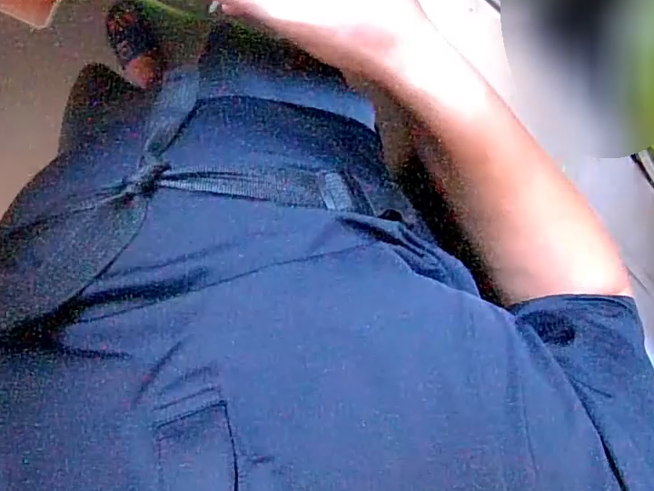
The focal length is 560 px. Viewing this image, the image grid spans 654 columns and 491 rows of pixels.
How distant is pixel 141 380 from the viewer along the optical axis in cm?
20.7

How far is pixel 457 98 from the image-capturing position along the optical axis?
270 mm

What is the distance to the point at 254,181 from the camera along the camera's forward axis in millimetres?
274

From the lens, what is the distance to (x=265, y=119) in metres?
0.313
